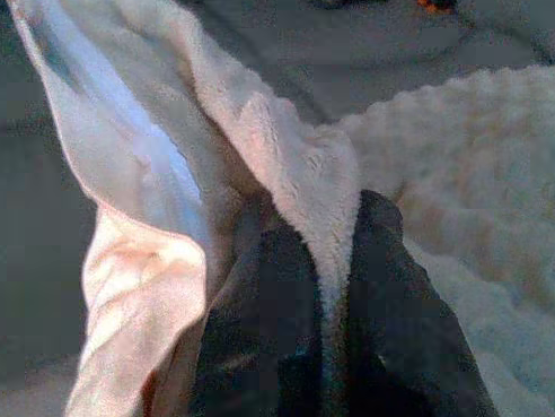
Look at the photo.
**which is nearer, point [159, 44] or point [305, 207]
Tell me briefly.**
point [305, 207]

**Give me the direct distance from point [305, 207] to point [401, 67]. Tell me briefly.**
roughly 903 millimeters

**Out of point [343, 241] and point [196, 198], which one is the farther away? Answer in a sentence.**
Point [196, 198] is more distant.

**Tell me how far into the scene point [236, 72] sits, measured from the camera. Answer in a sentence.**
I'd estimate 124 millimeters.

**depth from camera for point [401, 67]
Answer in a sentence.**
That's 898 millimeters.

